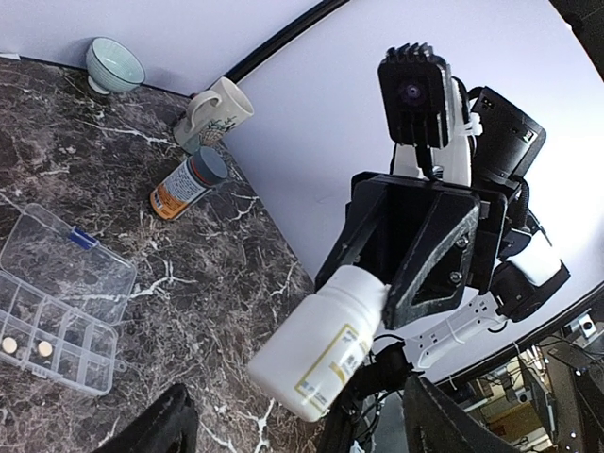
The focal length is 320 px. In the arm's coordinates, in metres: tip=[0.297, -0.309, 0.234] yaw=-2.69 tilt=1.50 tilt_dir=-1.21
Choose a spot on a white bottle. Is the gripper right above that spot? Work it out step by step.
White bottle: at (307, 362)
Spot straight below the gripper: (292, 402)
Offset right in the picture ≈ 0.000 m
Offset up in the picture ≈ 0.013 m
Picture right, in the arm's axes = (cos(yaw), sin(yaw)) = (cos(-2.69), sin(-2.69)) = (-0.900, -0.436)
Picture up, in the arm's axes = (-sin(yaw), cos(yaw)) = (0.436, -0.900)
Move = offset right · picture right + offset up · picture up = 0.000 · (-0.900, -0.436) + 0.013 · (0.436, -0.900) = (0.006, -0.012) m
Target = tip + move = (0.297, -0.309) + (0.006, -0.012) = (0.303, -0.321) m
Length of the move = √(0.006² + (-0.012)²) = 0.013 m
Lined up (within 0.02 m)? 0.013 < 0.02, so yes
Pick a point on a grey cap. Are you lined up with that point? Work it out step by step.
Grey cap: at (209, 164)
Spot straight below the gripper: (292, 402)
Offset right in the picture ≈ -0.040 m
Offset up in the picture ≈ 0.319 m
Picture right, in the arm's axes = (cos(yaw), sin(yaw)) = (cos(-2.69), sin(-2.69)) = (-0.900, -0.436)
Picture up, in the arm's axes = (-sin(yaw), cos(yaw)) = (0.436, -0.900)
Move = offset right · picture right + offset up · picture up = -0.040 · (-0.900, -0.436) + 0.319 · (0.436, -0.900) = (0.175, -0.270) m
Target = tip + move = (0.297, -0.309) + (0.175, -0.270) = (0.472, -0.579) m
Length of the move = √(0.175² + (-0.270)²) = 0.322 m
Lined up (within 0.02 m)? 0.322 ≥ 0.02, so no
